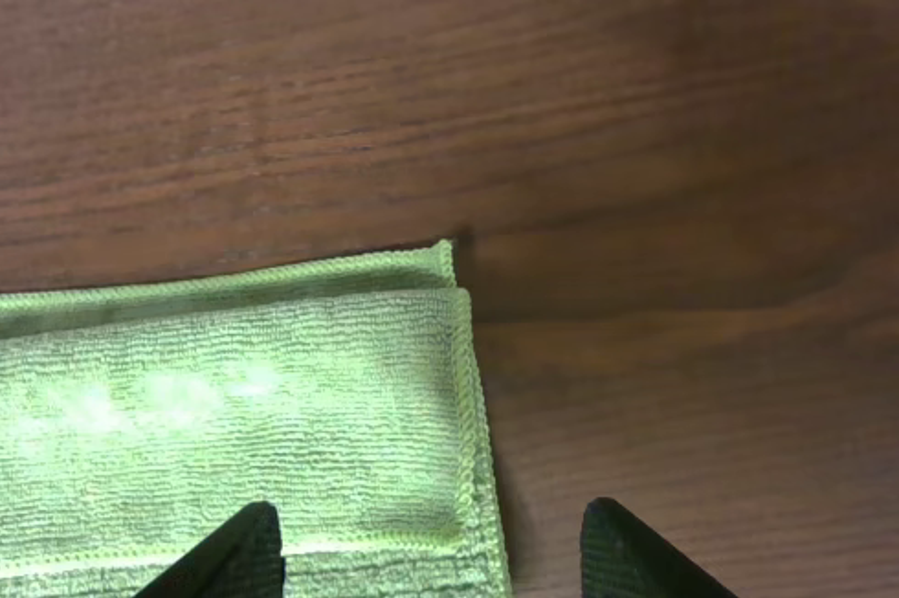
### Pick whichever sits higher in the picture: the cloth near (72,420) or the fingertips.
The cloth near (72,420).

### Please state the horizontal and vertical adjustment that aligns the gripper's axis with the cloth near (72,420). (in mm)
Left: 98 mm, down: 21 mm.

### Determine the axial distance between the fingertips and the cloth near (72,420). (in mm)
66 mm.

